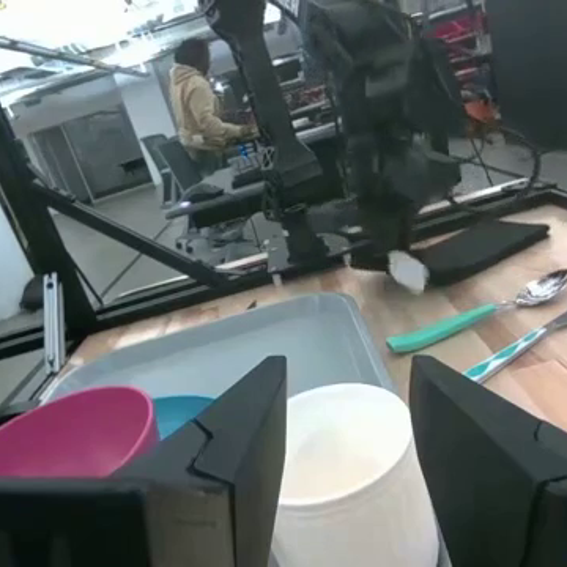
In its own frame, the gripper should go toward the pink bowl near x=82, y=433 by 17.0 cm to the left and 17.9 cm down.
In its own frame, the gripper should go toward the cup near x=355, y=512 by 1.3 cm to the right and 10.9 cm down.
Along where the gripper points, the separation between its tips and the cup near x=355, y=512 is 7.1 cm.
